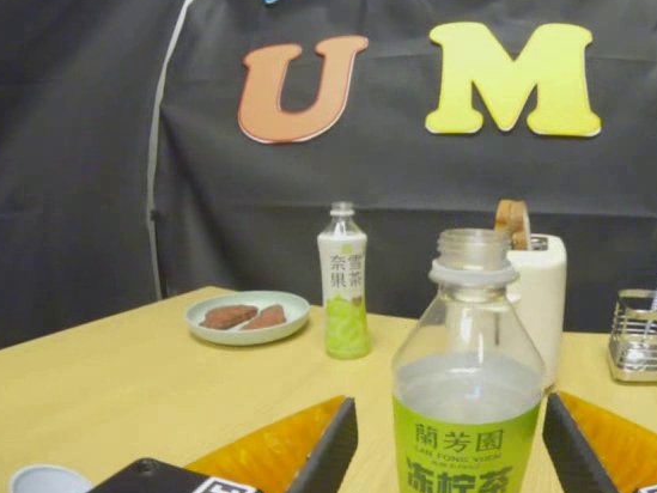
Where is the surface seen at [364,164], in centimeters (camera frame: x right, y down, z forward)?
(5.8, -16.4, 66.5)

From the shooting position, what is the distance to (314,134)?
0.714 metres

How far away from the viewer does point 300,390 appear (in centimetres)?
35.6

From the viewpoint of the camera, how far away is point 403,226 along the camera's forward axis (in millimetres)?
635

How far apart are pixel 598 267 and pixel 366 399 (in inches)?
16.76

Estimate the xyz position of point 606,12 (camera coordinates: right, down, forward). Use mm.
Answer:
(439, -499, 425)

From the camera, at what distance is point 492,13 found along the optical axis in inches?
21.14

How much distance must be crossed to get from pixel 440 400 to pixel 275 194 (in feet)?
2.233

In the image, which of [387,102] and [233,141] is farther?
[233,141]

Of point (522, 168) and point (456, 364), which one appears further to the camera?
point (522, 168)

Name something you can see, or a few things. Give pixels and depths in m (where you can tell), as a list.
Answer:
- bottle [467,408]: 0.110 m
- wooden table [111,399]

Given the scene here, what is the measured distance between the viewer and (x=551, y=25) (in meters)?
0.484

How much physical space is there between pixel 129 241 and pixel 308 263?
0.545 meters

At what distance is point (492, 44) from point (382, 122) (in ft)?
0.840

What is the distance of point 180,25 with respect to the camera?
935 mm

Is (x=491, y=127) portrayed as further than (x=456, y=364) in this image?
Yes

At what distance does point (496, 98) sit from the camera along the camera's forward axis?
549 mm

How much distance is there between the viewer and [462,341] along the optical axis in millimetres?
122
